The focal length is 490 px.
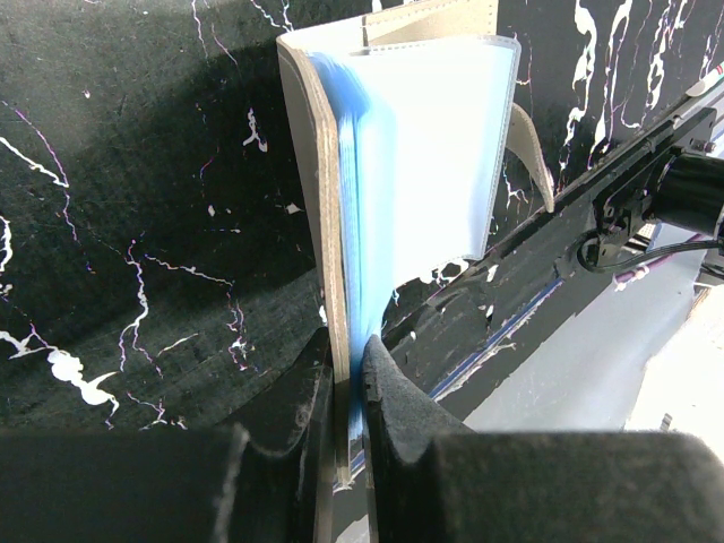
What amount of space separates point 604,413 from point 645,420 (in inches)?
6.27

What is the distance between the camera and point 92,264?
153 millimetres

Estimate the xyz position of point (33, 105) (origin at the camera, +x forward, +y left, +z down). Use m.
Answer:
(0.128, 0.088, -0.044)

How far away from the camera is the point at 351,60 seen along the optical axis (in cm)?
13.4

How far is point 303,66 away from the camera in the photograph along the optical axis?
0.11m

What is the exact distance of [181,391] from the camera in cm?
19.4

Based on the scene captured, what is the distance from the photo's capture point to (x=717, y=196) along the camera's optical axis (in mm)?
386

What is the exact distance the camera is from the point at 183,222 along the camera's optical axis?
0.17 m

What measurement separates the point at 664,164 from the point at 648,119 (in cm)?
4.7

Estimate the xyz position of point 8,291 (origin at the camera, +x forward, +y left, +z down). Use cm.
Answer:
(14.1, 10.4, 0.6)

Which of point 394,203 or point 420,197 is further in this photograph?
point 420,197

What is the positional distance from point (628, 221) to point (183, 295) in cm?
37.5

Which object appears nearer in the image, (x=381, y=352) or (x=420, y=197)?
(x=381, y=352)

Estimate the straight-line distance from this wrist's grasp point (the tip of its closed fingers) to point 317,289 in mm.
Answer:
76

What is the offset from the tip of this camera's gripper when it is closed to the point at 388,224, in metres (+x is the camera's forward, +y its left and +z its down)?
(-0.028, -0.011, -0.031)

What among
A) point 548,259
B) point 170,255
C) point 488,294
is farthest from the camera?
point 548,259

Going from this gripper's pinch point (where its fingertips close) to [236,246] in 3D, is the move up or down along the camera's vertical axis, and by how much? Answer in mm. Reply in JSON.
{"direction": "up", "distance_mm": 29}

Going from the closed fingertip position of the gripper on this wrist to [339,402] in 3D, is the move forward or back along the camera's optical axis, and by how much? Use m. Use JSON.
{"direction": "back", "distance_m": 0.030}

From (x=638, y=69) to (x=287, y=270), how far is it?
0.30 m

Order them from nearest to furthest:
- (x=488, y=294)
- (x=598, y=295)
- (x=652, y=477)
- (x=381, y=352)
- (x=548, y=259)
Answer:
(x=652, y=477), (x=381, y=352), (x=488, y=294), (x=548, y=259), (x=598, y=295)

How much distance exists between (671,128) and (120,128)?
44.0 cm

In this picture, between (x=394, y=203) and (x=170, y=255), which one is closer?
(x=394, y=203)

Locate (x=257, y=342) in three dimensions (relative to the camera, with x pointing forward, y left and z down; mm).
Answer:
(210, 45, 31)

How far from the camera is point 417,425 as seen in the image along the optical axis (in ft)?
0.25

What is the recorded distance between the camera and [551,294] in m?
0.39

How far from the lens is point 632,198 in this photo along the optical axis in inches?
16.11

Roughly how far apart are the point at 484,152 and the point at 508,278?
187 mm
